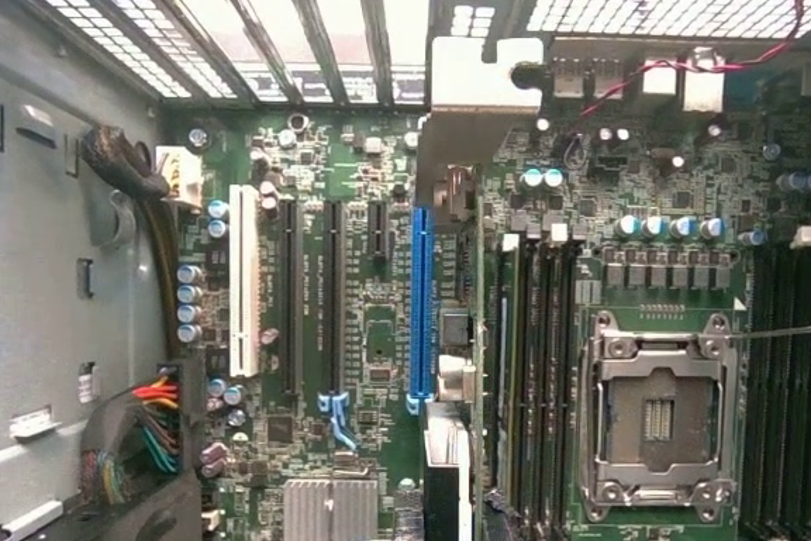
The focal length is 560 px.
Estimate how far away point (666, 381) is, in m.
0.265
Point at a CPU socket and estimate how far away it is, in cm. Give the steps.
Pixel: (658, 390)
Edges: (655, 505), (660, 333)
Apparent size = √((660 − 655)² + (505 − 333)²) = 172 px
True size ≈ 8.3 cm
Distance from the camera = focal length × true size ÷ apparent size = 560 × 8.3 ÷ 172 = 27.0 cm
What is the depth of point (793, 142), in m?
0.261
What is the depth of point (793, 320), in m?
0.264
